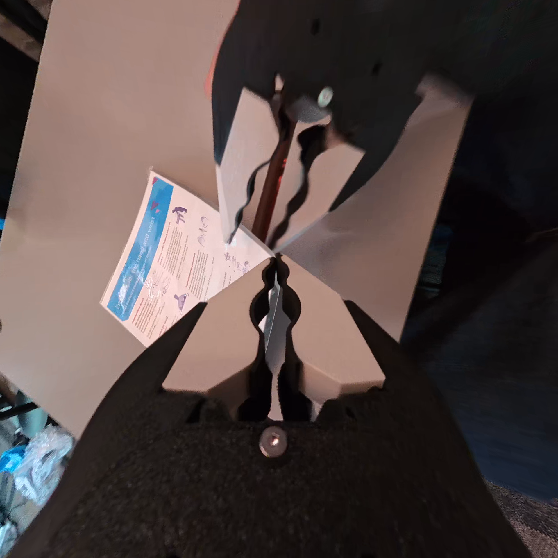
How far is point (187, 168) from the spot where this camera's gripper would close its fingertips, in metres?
0.246

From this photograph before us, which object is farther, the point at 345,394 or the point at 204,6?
the point at 204,6

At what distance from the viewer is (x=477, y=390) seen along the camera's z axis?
0.869ft

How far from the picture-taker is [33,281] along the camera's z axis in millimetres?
437

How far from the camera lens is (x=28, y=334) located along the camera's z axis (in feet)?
1.420

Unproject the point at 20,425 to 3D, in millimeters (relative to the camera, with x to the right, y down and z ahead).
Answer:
(-1645, 931, 1490)

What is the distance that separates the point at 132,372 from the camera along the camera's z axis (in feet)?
0.222

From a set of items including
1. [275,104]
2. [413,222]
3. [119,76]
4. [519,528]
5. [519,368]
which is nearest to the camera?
[275,104]

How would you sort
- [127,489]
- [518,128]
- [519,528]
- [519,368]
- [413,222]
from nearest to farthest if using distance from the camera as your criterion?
[127,489], [413,222], [519,368], [518,128], [519,528]

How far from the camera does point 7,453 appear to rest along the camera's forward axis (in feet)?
4.808

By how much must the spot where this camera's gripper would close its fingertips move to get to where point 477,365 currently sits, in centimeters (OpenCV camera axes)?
(22.8, 11.4, 11.6)

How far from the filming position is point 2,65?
0.663 meters

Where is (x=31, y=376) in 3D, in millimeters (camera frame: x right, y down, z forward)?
(-445, 176, 421)

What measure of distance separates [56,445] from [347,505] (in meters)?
2.063

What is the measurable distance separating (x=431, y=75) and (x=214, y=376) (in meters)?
0.144

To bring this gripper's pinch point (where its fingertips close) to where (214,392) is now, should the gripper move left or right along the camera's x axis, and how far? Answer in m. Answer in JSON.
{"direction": "left", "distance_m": 0.018}

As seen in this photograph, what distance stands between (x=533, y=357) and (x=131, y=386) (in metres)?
0.358

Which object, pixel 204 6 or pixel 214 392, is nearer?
pixel 214 392

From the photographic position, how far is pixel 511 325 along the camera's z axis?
260mm

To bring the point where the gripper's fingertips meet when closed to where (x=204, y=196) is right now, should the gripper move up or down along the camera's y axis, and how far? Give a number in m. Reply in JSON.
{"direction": "up", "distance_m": 0.091}

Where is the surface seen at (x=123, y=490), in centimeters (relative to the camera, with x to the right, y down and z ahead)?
(-2.9, 3.9, 4.3)

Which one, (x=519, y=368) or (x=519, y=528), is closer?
(x=519, y=368)

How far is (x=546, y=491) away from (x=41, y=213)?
83.7 cm

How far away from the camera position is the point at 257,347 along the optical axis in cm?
7.6

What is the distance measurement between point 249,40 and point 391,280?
0.643ft

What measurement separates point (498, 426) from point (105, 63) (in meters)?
0.759

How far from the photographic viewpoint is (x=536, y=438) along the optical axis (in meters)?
0.238
